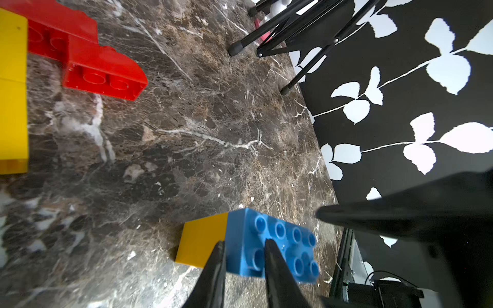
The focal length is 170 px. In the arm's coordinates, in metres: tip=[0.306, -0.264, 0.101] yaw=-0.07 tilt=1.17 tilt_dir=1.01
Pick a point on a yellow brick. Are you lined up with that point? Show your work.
Yellow brick: at (199, 241)
Spot straight below the gripper: (242, 247)
Gap right in the picture ≈ 0.006 m, ignoring height (the point only appears left of the landing spot because of the viewpoint)
Gap up in the picture ≈ 0.003 m
Picture right, in the arm's axes = (cos(yaw), sin(yaw)) = (cos(-0.07), sin(-0.07)) = (0.998, -0.070)
Picture up, in the arm's axes = (-sin(yaw), cos(yaw)) = (0.070, 0.998)
Move = gap right * picture right + gap up * picture up = 0.006 * (0.998, -0.070) + 0.003 * (0.070, 0.998) = (0.006, 0.003) m
Goal = tip + move = (0.306, -0.264) + (0.006, 0.003) = (0.312, -0.261) m
Length of the move = sqrt(0.006^2 + 0.003^2) = 0.007 m
Lined up (within 0.02 m)? 0.007 < 0.02, so yes
